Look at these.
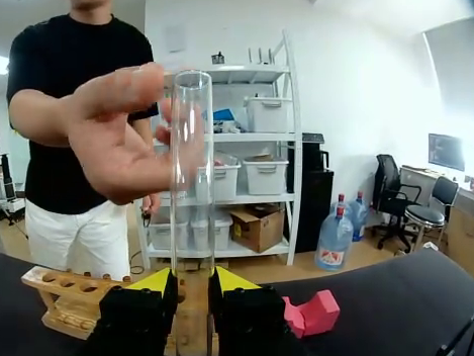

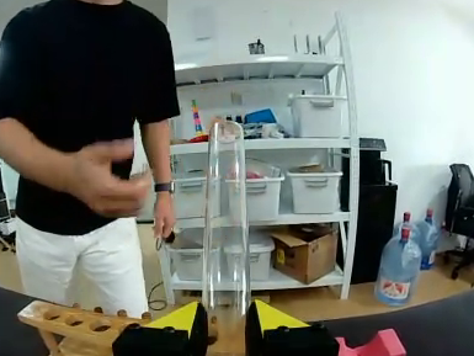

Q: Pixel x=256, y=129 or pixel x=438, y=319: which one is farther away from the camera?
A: Pixel x=256, y=129.
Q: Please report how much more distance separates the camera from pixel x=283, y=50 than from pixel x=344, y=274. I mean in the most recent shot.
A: Approx. 0.294 m.
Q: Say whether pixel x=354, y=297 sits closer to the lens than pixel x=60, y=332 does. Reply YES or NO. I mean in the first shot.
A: NO.
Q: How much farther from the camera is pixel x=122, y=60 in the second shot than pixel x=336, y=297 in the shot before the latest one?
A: 0.222 m.
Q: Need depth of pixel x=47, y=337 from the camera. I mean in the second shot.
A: Approx. 0.177 m.
